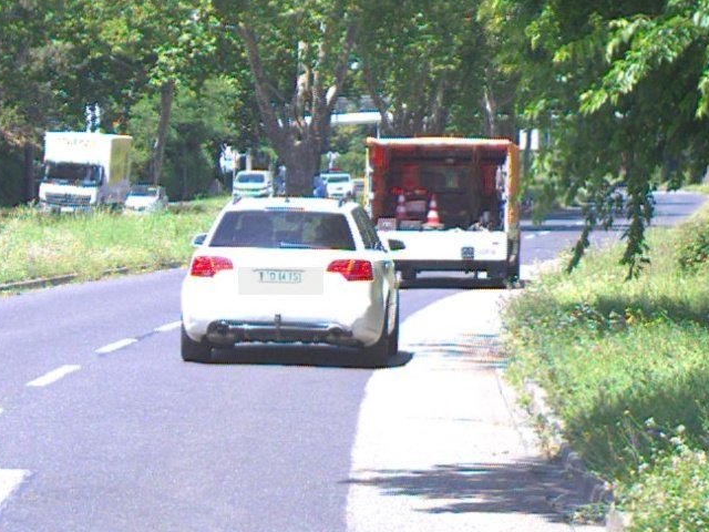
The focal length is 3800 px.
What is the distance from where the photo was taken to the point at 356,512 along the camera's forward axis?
17075 millimetres

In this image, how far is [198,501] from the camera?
1718 centimetres

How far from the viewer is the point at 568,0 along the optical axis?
100 ft

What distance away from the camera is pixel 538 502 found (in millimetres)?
17642

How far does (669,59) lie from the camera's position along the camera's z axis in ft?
95.0

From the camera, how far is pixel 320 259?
30.9 m

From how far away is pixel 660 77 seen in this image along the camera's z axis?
34.2 m
